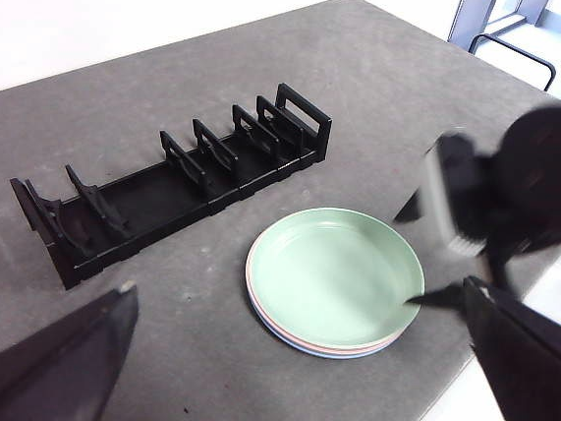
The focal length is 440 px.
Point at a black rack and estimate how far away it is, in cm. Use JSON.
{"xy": [176, 181], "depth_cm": 63.5}
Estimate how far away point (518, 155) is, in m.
0.28
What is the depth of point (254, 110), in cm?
79.3
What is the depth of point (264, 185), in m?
0.65
